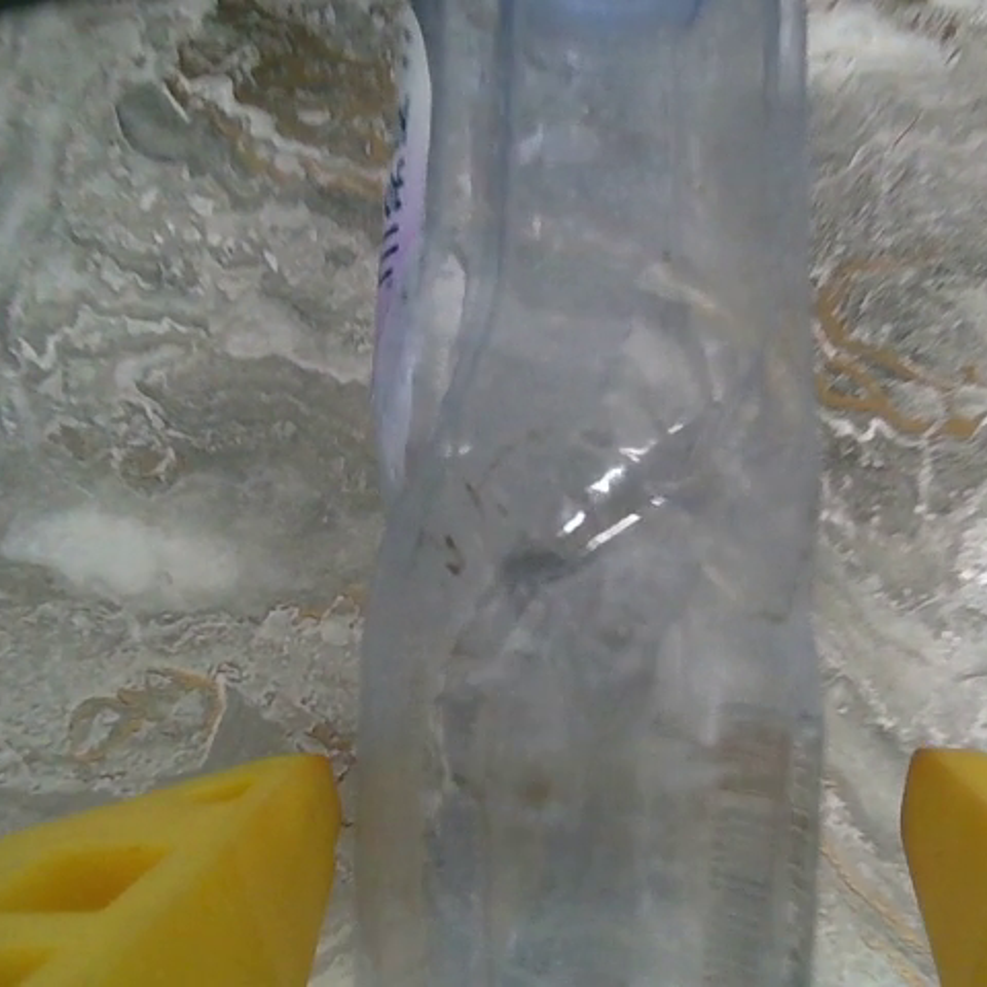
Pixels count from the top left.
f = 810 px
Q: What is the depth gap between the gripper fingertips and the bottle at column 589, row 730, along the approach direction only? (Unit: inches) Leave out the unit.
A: 1.2
